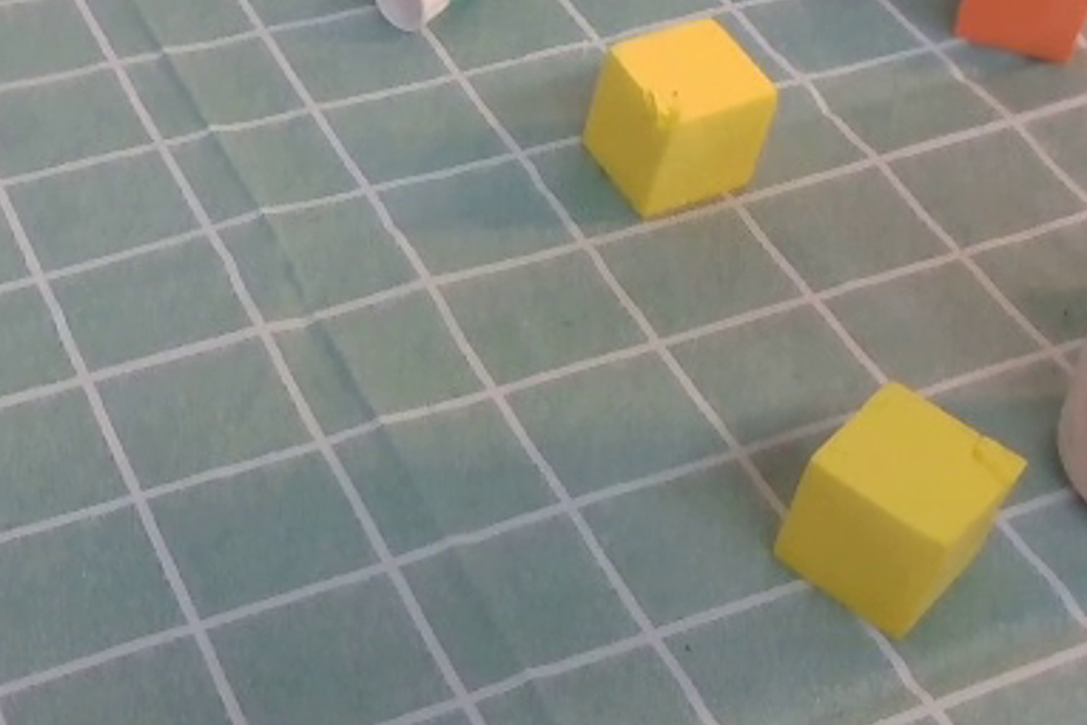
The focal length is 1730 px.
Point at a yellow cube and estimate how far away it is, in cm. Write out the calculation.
Location: (897, 501)
Opposite edges: (835, 595), (952, 420)
Size in pixels = sqrt((952 - 835)^2 + (595 - 420)^2) = 211 px
Actual size: about 4.7 cm
Depth = focal length * actual size / size in pixels = 1730 * 4.7 / 211 = 38.5 cm
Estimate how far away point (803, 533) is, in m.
0.396
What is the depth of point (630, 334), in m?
0.453
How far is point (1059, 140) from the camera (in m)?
0.515
